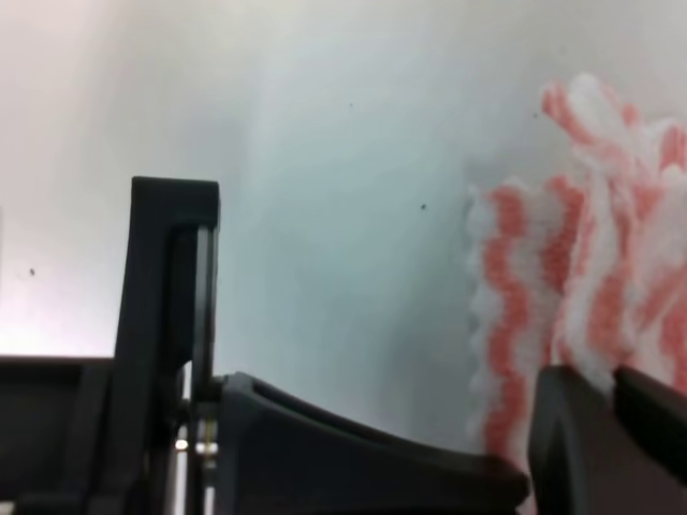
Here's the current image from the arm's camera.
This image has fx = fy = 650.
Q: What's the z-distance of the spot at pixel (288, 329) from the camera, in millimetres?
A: about 194 mm
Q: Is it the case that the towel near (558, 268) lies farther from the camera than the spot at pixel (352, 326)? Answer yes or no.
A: no
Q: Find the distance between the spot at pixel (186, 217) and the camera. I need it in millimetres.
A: about 133 mm
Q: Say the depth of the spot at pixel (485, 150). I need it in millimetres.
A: about 166 mm
